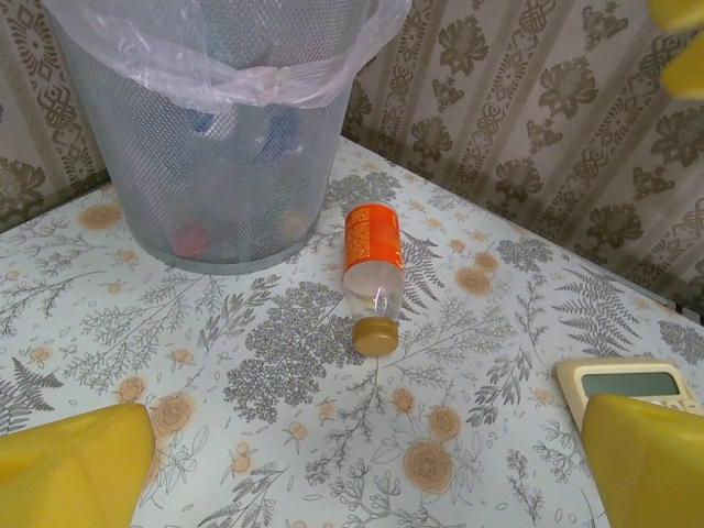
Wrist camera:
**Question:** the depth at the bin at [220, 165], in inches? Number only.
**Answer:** 12.9

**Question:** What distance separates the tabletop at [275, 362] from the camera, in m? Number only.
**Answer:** 0.372

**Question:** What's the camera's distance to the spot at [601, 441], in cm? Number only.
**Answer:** 8.6

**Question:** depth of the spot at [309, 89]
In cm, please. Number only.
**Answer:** 29.1

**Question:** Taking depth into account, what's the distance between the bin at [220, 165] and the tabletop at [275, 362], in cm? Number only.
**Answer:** 17.0

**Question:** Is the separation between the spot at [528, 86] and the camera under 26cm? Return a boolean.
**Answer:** False

